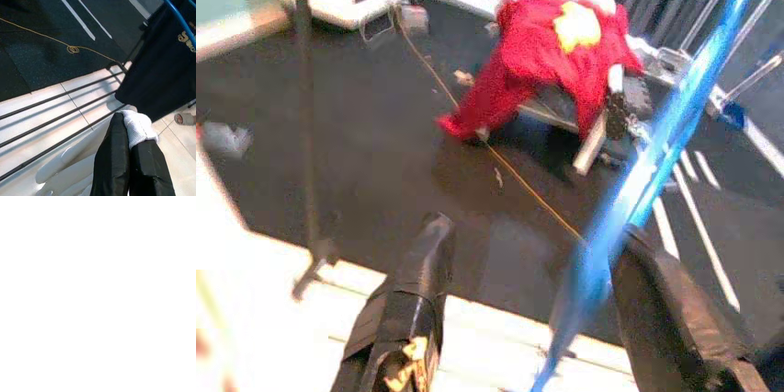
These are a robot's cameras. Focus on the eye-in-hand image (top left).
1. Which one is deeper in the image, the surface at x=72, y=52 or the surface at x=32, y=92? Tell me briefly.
the surface at x=72, y=52
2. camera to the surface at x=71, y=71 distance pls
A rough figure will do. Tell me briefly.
Maybe 111 centimeters.
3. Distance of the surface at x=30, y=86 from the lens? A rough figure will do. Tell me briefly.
It's 93 centimeters away.
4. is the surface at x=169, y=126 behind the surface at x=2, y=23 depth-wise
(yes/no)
Yes
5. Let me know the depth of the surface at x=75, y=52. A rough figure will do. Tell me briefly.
The camera is 122 centimeters from the surface at x=75, y=52.
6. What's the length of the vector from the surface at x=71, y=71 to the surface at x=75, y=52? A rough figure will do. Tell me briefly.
I get 19 centimeters.
